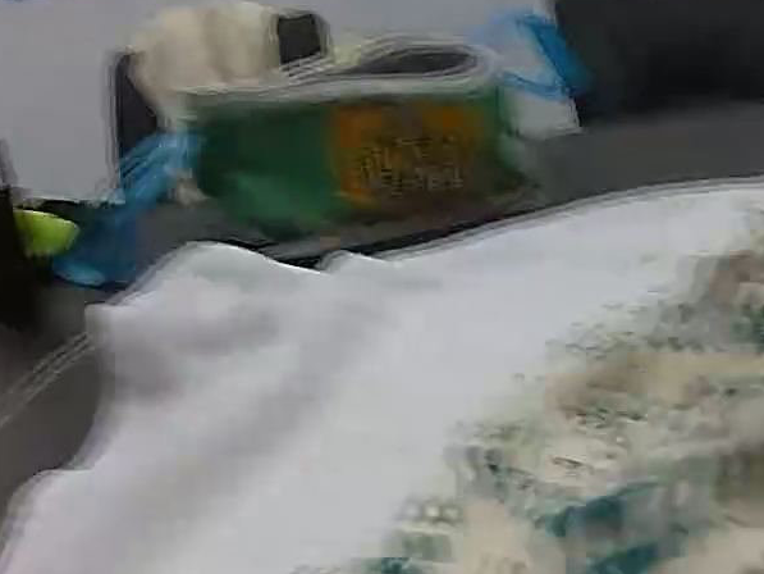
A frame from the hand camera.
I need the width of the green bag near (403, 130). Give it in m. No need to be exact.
0.15
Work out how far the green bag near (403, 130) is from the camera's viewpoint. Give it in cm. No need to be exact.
81
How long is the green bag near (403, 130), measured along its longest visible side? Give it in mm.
290
